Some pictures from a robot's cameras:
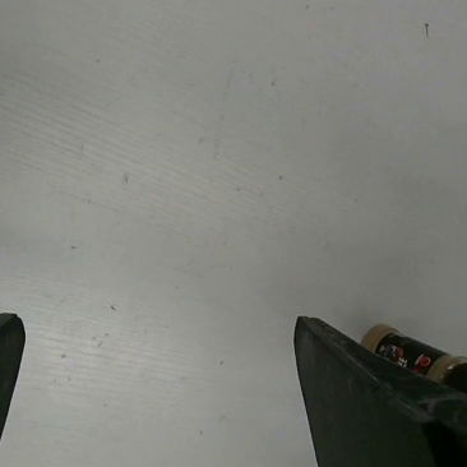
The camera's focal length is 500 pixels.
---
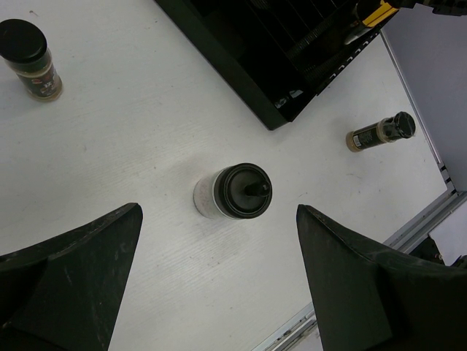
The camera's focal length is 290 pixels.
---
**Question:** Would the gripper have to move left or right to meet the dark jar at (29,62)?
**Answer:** With respect to the fingers, the dark jar at (29,62) is located on the left.

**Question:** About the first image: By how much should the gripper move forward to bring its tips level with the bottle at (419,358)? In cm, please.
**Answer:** The remaining forward travel before the fingers are even with the bottle at (419,358) is 10.2 cm.

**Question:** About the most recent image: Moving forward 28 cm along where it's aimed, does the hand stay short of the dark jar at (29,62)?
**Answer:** no

